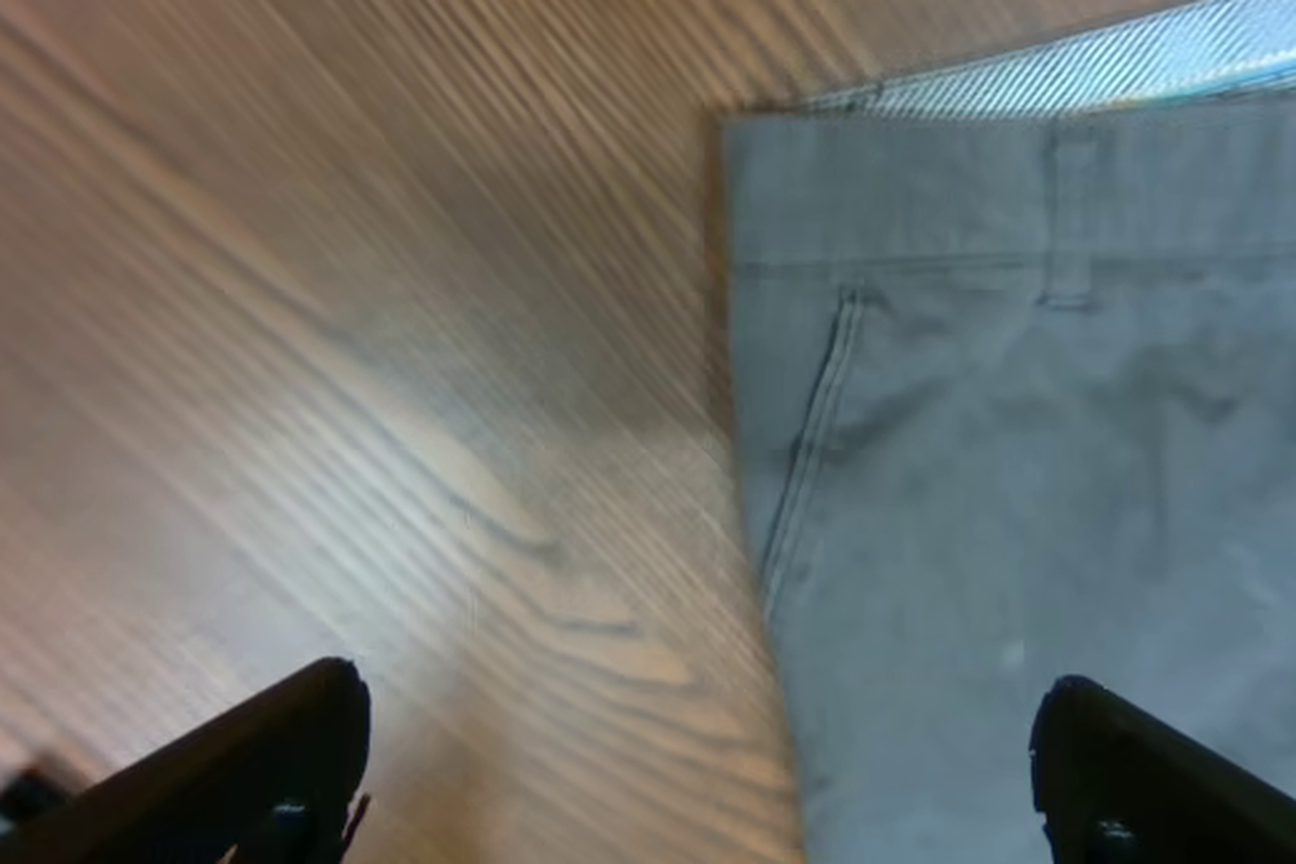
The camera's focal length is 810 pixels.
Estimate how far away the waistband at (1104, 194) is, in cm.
22.2
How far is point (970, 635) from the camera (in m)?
0.27
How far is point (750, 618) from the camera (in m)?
0.27
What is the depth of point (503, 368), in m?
0.24
